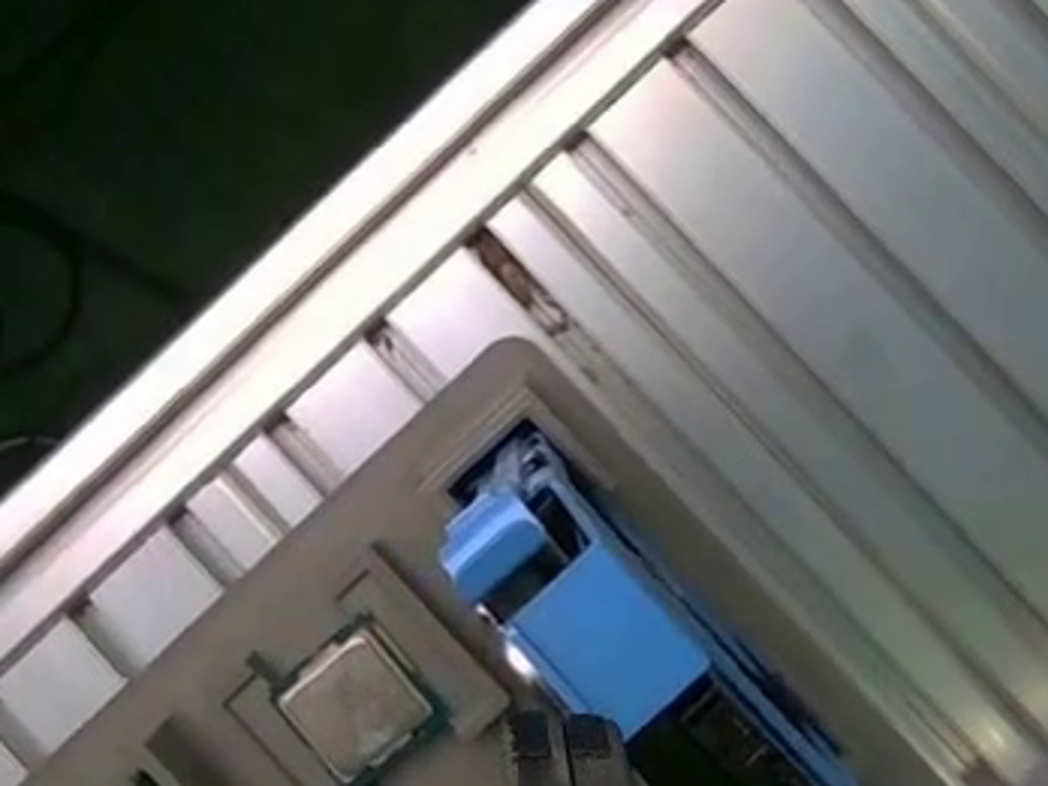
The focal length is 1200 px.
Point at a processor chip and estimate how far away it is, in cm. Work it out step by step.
Position in the image: (356, 706)
Edges: (314, 657), (394, 751)
Span in pixels = √((394 − 314)² + (751 − 657)²) = 123 px
True span ≈ 3.4 cm
Distance = focal length × true span / span in pixels = 1200 × 3.4 / 123 = 33.2 cm
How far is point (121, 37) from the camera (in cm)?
120.7
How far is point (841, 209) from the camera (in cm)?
34.5
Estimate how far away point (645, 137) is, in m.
0.35
